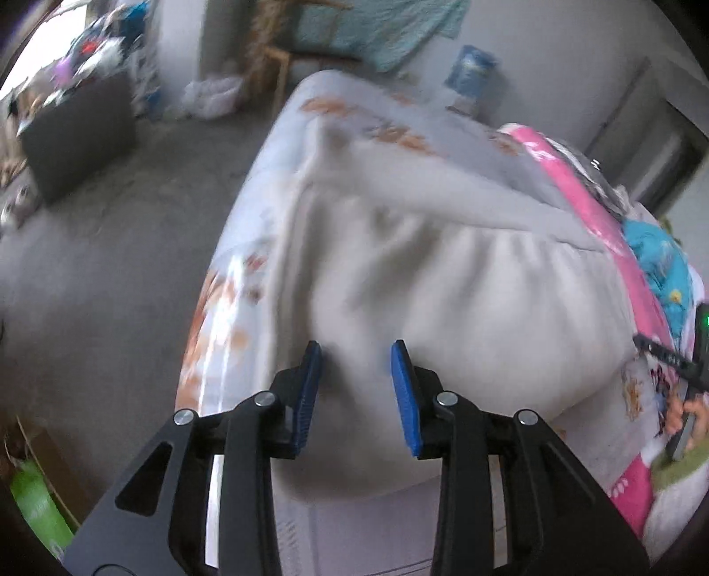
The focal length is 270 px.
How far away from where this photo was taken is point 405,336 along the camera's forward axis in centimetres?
14.4

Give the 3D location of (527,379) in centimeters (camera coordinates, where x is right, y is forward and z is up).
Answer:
(11.3, 14.5, -6.5)

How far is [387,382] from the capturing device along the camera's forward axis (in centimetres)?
12.7

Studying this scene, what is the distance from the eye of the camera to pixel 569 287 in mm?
190

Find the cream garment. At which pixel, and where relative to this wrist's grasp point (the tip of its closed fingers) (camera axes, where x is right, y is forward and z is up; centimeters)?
(443, 284), offset (5.6, 3.7, 3.3)

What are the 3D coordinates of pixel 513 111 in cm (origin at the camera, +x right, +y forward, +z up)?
(126.2, 157.9, 136.1)

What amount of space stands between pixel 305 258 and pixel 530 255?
19.0 centimetres

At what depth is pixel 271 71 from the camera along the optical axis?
3.945 ft

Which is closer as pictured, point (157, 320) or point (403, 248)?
point (403, 248)

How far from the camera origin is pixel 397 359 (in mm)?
110

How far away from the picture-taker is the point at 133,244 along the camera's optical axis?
2.033ft

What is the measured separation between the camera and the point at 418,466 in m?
0.109

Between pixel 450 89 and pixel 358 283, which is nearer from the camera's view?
pixel 358 283

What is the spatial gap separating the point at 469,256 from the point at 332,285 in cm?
10.5

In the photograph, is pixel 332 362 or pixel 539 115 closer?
pixel 332 362

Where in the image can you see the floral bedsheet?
(231,310)

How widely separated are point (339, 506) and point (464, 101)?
78.52 inches

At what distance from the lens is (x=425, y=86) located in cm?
152.1

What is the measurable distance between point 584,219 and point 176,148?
1455 millimetres
